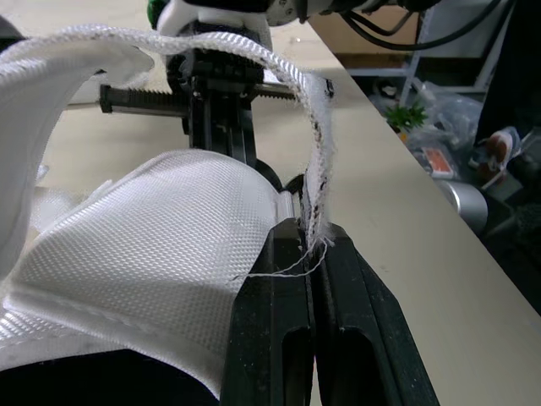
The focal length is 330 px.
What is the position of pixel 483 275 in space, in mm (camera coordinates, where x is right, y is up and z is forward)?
(106, -35, 166)

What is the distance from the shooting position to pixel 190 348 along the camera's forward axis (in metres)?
0.066

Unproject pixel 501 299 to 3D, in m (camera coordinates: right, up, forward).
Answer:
(0.108, -0.045, 0.156)

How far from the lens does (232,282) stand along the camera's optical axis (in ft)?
0.260

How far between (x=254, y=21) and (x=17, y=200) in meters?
0.136

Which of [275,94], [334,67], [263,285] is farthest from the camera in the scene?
[334,67]

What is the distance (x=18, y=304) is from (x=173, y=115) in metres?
0.136

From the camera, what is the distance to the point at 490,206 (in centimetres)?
36.7

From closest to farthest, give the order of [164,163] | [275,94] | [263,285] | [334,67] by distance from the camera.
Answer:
1. [263,285]
2. [164,163]
3. [275,94]
4. [334,67]

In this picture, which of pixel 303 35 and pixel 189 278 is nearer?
pixel 189 278

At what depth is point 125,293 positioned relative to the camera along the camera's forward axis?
7.1 cm

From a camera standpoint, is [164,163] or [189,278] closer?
[189,278]

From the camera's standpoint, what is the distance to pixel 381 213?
192 mm

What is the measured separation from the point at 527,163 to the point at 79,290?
622 millimetres

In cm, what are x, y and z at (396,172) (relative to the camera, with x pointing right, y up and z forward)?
(8.3, 2.2, 22.3)

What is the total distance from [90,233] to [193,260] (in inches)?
1.09

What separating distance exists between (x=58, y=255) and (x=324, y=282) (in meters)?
0.061

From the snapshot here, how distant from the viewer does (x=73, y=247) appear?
0.259 feet

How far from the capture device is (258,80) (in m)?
0.163

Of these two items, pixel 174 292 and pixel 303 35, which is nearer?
pixel 174 292

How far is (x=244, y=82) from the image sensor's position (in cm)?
16.2

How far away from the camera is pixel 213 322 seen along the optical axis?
0.071m

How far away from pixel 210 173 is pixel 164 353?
0.216 ft
